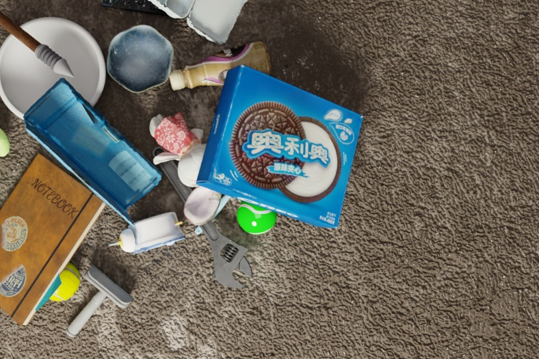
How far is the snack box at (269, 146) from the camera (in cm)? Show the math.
Edges: (212, 124), (350, 173)
Actual size ≈ 23.3 cm
Size in pixels = √((350 - 212)² + (173 - 124)²) = 146 px
Focal length ≈ 630 px
Distance = focal length × actual size / size in pixels = 630 × 23.3 / 146 = 100.5 cm
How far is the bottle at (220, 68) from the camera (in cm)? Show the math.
Edges: (169, 81), (268, 56)
Actual size ≈ 17.0 cm
Size in pixels = √((268 - 169)² + (81 - 56)²) = 102 px
Distance = focal length × actual size / size in pixels = 630 × 17.0 / 102 = 105.0 cm
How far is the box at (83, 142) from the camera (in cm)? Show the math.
Edges: (38, 98), (141, 198)
Actual size ≈ 22.1 cm
Size in pixels = √((141 - 38)² + (198 - 98)²) = 144 px
Distance = focal length × actual size / size in pixels = 630 × 22.1 / 144 = 96.7 cm
